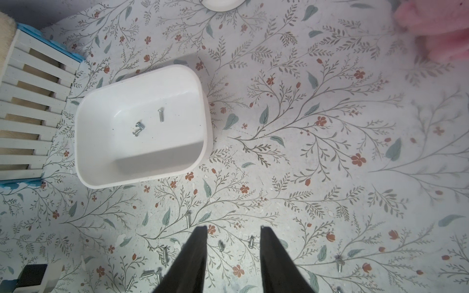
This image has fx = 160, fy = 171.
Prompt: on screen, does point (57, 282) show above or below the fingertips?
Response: Below.

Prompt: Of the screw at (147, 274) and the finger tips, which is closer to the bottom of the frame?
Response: The screw at (147, 274).

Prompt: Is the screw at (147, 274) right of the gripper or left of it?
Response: Left.

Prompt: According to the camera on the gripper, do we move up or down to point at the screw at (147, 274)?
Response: Down.

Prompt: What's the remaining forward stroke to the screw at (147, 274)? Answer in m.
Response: 0.106 m.

